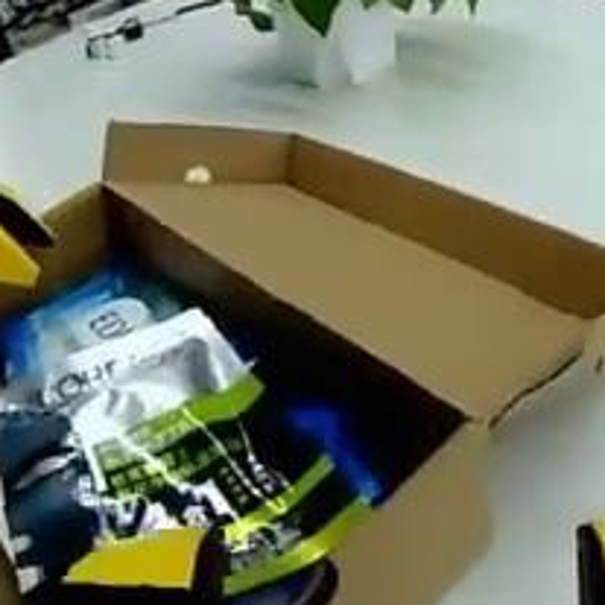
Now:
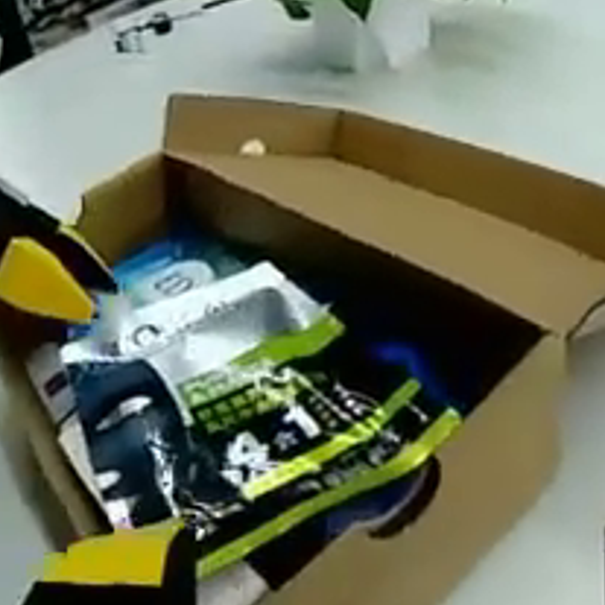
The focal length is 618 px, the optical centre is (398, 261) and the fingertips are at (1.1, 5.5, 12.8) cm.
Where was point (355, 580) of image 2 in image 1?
out of view
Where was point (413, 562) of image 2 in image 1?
out of view
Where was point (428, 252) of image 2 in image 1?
[355, 311]
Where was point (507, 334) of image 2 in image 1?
[429, 415]
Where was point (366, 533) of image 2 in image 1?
out of view
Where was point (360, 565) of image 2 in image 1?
out of view
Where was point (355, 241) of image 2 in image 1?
[276, 299]
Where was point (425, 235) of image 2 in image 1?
[360, 286]
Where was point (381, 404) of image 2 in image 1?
[292, 482]
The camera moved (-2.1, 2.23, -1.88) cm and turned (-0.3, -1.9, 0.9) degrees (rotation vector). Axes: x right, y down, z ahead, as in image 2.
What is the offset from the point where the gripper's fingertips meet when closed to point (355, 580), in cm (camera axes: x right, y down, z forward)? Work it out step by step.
Match in image 1: out of view, so can't triangulate
Depth: about 15.7 cm
Right of the camera: about -1.2 cm
Down from the camera: about 9.0 cm
From the fingertips = (right, down, depth) - fingertips = (-1.2, 9.0, 15.7) - (1.1, 5.5, 12.8) = (-2.3, 3.5, 2.9) cm
If I closed now, would that point be between the fingertips? no
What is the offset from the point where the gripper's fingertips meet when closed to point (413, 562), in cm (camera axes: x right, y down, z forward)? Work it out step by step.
Match in image 1: out of view, so can't triangulate
Depth: about 17.8 cm
Right of the camera: about 0.5 cm
Down from the camera: about 9.5 cm
From the fingertips = (right, down, depth) - fingertips = (0.5, 9.5, 17.8) - (1.1, 5.5, 12.8) = (-0.6, 4.0, 5.0) cm
If I closed now, would that point be between the fingertips? no
